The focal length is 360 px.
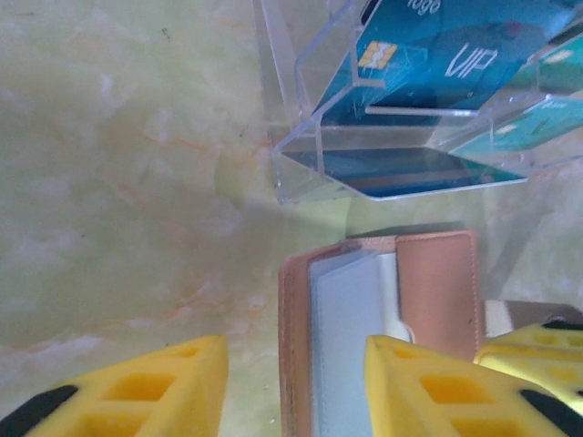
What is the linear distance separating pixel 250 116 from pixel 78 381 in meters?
0.105

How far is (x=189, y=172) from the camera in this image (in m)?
0.128

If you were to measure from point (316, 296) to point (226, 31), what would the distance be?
109mm

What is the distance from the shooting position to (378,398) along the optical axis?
0.080 metres

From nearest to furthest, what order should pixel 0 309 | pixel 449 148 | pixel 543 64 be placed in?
1. pixel 0 309
2. pixel 543 64
3. pixel 449 148

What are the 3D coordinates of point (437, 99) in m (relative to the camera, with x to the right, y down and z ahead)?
(0.057, -0.046, 0.139)

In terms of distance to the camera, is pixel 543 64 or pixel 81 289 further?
pixel 543 64

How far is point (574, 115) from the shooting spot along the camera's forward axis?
0.179m

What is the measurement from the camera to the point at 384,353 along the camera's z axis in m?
0.078

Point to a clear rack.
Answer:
(300, 136)

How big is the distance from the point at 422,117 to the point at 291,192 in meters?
0.060

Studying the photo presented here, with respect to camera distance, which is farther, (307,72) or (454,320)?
(454,320)

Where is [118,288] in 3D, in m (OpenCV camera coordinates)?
(-0.056, 0.023, 0.115)

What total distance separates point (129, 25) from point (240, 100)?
4.4 cm

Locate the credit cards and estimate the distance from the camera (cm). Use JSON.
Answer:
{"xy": [437, 64], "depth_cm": 12.0}

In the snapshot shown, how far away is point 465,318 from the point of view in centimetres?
19.6

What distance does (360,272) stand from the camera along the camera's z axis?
15.4 cm

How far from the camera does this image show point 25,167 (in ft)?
0.340

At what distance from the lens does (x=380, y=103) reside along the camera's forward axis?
127 millimetres
